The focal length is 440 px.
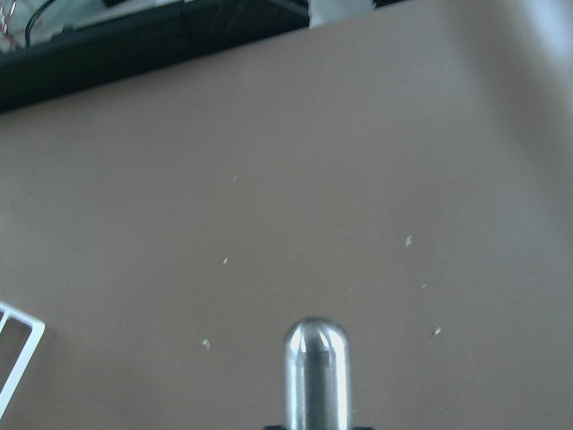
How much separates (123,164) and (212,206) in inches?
3.76

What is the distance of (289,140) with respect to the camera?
16.56 inches

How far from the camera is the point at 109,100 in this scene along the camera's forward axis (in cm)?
43.1

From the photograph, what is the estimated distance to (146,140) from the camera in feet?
1.378

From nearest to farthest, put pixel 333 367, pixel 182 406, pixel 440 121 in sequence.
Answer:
pixel 333 367, pixel 182 406, pixel 440 121

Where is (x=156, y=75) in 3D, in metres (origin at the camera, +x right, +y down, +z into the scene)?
(-0.130, -0.140, 0.439)

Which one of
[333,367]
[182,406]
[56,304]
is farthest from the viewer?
[56,304]

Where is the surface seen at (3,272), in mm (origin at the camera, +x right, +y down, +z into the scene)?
(-252, 51, 387)

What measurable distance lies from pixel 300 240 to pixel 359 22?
9.57 inches

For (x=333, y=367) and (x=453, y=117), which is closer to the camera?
(x=333, y=367)

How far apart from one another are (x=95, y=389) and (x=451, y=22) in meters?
0.485

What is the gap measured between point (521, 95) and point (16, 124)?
498mm

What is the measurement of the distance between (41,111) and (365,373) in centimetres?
39.0

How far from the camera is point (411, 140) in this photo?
419 mm

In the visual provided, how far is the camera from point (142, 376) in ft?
1.183

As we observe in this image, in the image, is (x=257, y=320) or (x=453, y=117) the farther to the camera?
(x=453, y=117)

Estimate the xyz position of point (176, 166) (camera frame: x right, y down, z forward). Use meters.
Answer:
(-0.104, -0.046, 0.413)

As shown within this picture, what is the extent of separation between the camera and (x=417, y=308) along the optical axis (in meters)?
0.374

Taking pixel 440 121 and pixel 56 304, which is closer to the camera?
pixel 56 304

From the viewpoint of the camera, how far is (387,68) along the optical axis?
1.444 ft

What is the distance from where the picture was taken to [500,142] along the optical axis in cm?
41.7

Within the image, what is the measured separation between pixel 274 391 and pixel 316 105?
0.875 feet

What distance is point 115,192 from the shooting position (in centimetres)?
40.6
